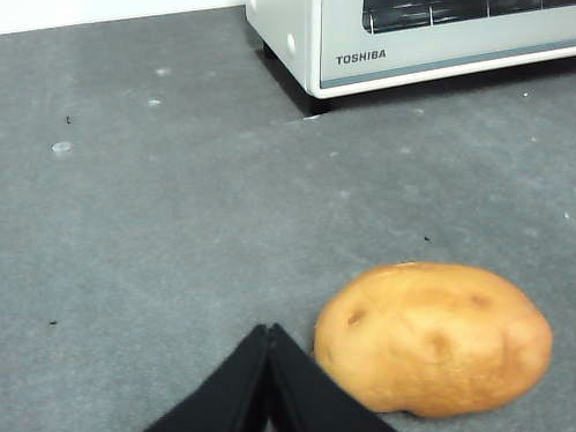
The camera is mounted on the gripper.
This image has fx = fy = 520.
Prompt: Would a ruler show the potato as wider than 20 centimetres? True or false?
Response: False.

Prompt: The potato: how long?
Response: 9 centimetres.

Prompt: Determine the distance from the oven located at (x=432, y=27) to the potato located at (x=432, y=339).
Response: 30 centimetres.

